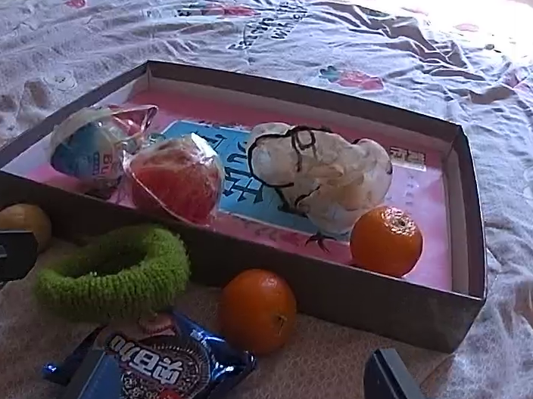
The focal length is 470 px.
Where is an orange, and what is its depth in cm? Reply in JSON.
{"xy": [256, 303], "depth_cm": 20.3}
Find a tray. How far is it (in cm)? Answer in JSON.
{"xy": [428, 307], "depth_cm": 20.8}
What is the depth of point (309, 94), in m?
0.401
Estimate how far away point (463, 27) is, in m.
0.761
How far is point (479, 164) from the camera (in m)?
0.382
